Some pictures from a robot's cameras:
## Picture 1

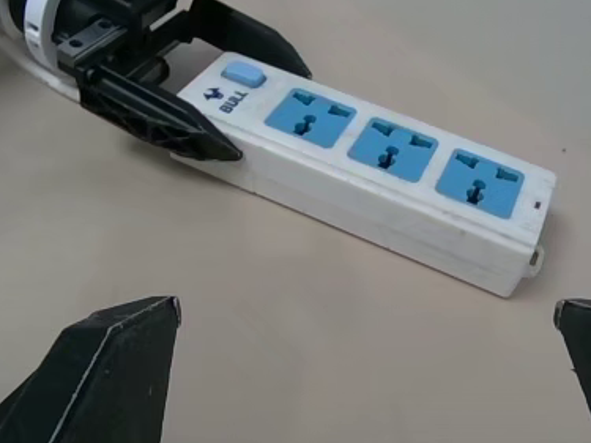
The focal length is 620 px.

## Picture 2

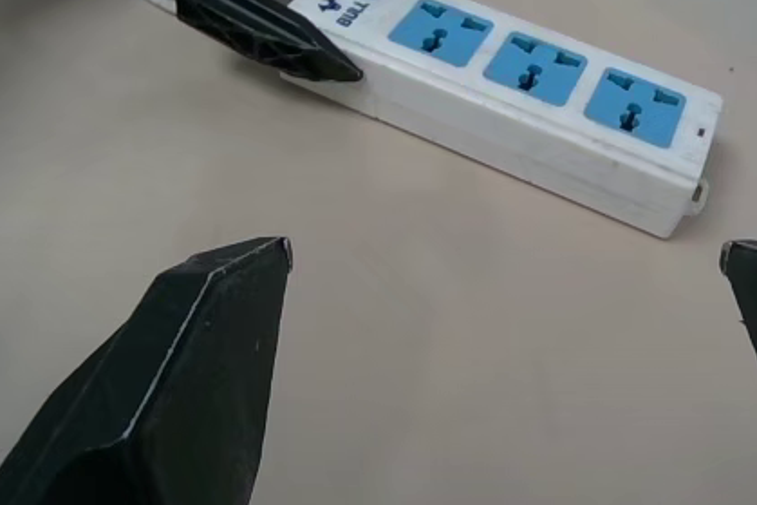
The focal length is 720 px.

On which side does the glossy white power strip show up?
Right.

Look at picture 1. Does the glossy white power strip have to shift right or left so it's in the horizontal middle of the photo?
Left.

